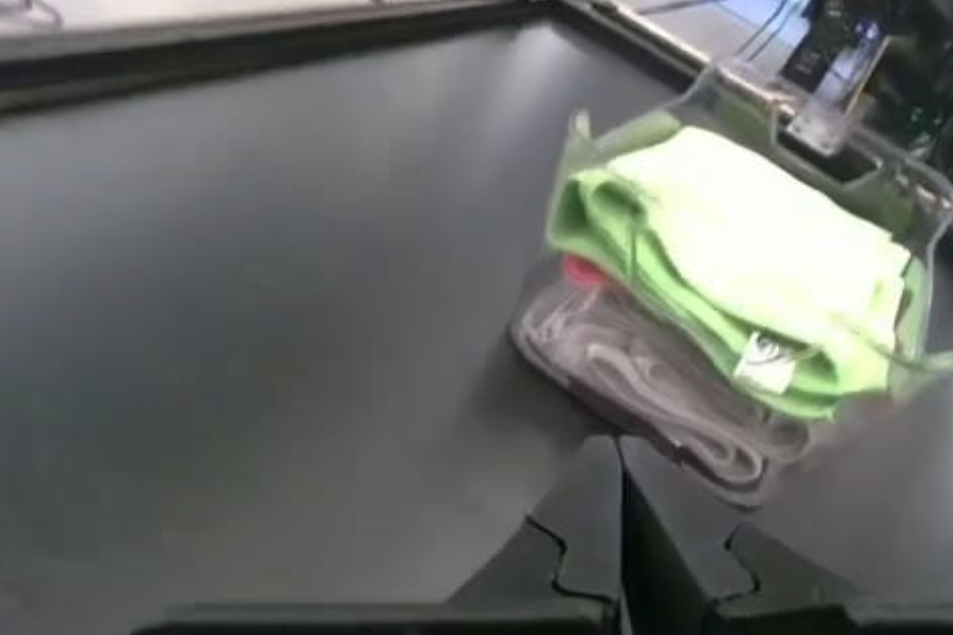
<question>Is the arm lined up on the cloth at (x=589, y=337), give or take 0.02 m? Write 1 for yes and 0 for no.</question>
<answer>0</answer>
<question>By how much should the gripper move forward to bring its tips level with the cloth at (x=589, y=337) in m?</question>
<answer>About 0.181 m along the axis.</answer>
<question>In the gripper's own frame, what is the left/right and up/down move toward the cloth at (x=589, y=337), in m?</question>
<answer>Move the gripper 0.003 m to the right and 0.036 m down.</answer>
